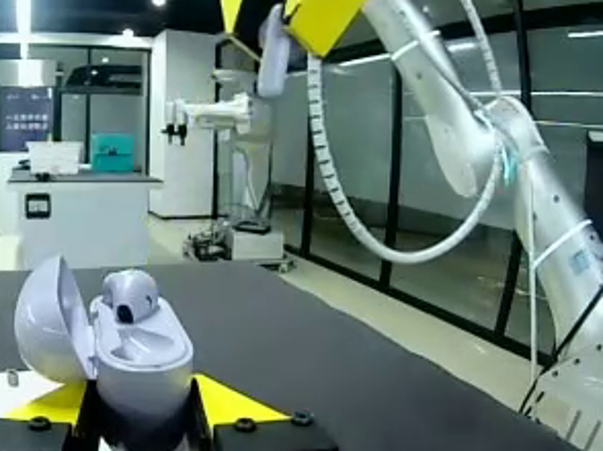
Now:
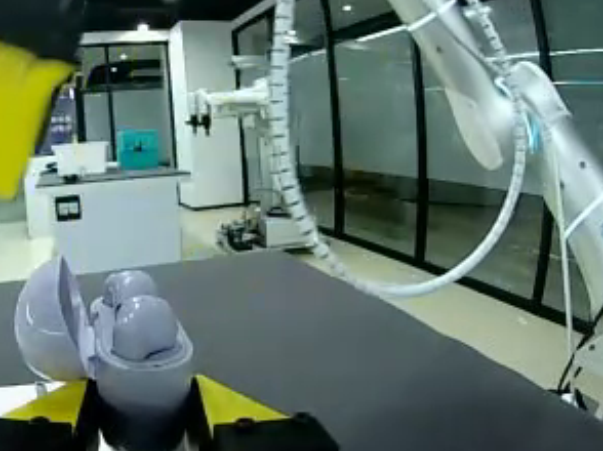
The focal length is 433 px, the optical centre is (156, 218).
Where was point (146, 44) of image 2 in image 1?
[130, 49]
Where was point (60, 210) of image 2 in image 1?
[30, 207]
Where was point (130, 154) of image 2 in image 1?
[103, 158]
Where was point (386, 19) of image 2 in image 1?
[370, 46]
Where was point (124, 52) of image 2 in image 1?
[106, 55]
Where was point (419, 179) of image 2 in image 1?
[389, 205]
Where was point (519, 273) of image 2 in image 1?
[482, 305]
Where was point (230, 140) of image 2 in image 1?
[204, 152]
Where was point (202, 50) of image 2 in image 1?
[184, 60]
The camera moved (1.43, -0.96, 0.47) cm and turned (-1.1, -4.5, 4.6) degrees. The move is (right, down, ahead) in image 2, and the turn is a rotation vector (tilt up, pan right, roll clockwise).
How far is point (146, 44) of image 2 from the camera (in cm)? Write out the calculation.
In image 1: (130, 49)
Lens distortion: too large to triangulate
Depth: about 470.1 cm
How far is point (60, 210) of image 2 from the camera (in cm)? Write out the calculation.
In image 1: (30, 207)
Lens distortion: small
With the camera's turn undone = (30, 207) rotated by (1.1, 4.5, -4.6) degrees = (65, 208)
Shift in x = 65 - 60 = 5 px, too small to triangulate
Depth: about 246.2 cm
